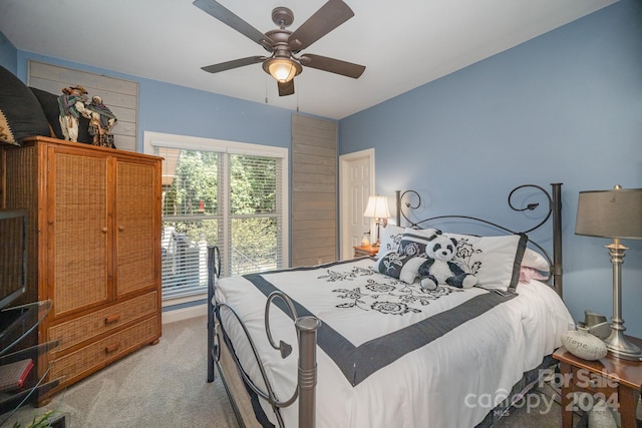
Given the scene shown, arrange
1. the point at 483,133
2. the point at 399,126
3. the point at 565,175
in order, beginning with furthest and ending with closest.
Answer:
the point at 399,126 → the point at 483,133 → the point at 565,175

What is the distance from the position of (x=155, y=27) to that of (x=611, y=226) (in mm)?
3305

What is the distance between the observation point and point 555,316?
1.76 metres

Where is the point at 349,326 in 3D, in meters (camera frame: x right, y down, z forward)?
(0.14, 0.55, 1.27)

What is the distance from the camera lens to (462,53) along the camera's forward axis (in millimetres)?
2400

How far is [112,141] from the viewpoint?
2.44 m

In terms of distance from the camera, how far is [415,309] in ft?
4.93

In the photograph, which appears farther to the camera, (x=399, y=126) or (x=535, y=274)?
(x=399, y=126)

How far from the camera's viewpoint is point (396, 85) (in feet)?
10.1

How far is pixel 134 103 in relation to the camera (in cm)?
282

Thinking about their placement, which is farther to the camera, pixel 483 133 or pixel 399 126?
pixel 399 126

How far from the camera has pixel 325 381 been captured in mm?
928

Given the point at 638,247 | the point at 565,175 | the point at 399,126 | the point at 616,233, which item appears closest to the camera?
the point at 616,233

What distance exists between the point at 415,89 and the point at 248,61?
216cm

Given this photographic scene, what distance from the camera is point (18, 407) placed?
117 centimetres

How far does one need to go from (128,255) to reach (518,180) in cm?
349

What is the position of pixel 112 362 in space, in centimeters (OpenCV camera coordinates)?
(-177, 126, 222)

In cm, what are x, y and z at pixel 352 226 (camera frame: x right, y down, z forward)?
(51, 20, 425)

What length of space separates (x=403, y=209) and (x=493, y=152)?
115 centimetres

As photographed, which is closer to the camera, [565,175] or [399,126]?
[565,175]

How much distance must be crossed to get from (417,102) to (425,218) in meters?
1.37

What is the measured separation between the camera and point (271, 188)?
379cm

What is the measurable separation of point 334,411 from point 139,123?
3270 mm
